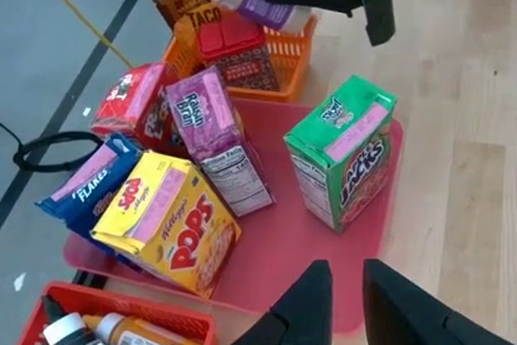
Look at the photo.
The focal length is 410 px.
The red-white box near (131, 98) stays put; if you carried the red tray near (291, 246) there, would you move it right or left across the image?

left

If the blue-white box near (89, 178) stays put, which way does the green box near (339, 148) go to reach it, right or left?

left

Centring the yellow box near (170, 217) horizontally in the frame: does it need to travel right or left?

right

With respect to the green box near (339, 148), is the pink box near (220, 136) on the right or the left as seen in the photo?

left

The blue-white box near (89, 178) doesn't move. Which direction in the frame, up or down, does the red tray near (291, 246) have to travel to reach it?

up

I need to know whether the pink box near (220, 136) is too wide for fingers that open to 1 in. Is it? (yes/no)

yes

